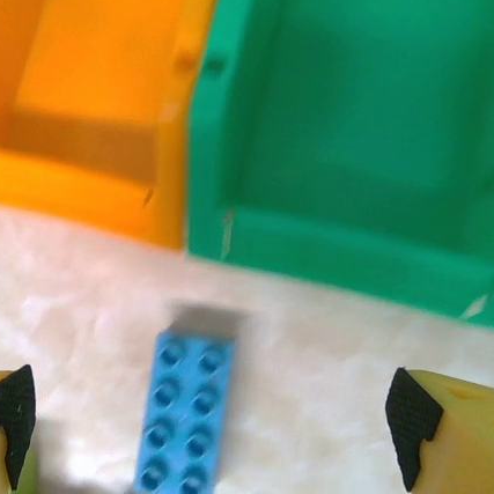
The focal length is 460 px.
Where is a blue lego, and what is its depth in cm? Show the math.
Location: (190, 377)
Edges: (146, 410), (222, 422)
Size in the image = sqrt((222 - 146)**2 + (422 - 410)**2) = 77 px
Physical size ~ 3.1 cm
Distance = focal length * physical size / size in the image = 460 * 3.1 / 77 = 18.5 cm
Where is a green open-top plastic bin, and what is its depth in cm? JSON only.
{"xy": [385, 103], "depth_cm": 20.1}
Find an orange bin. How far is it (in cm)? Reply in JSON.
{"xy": [26, 66], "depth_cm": 23.0}
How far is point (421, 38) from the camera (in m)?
0.202
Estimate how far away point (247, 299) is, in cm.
20.2
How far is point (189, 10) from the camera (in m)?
0.138
